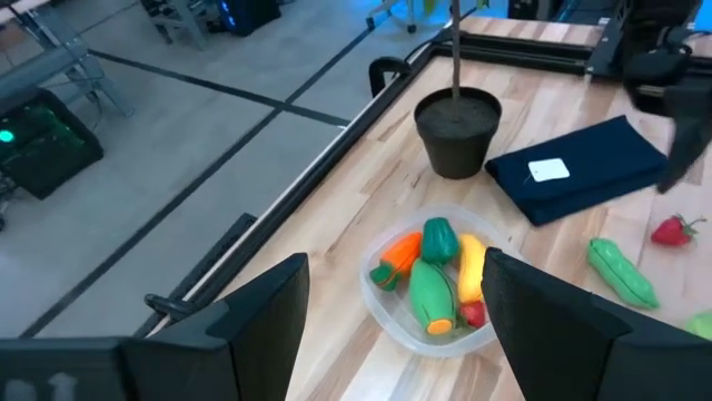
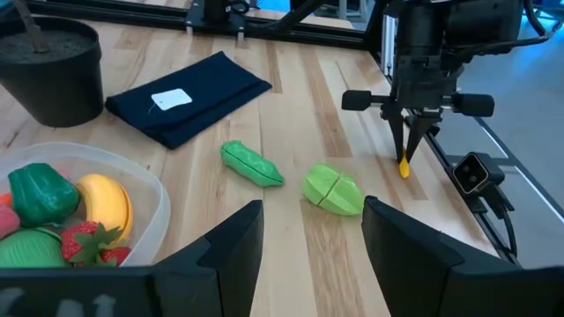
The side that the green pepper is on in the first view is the right.
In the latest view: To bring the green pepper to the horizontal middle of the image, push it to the right.
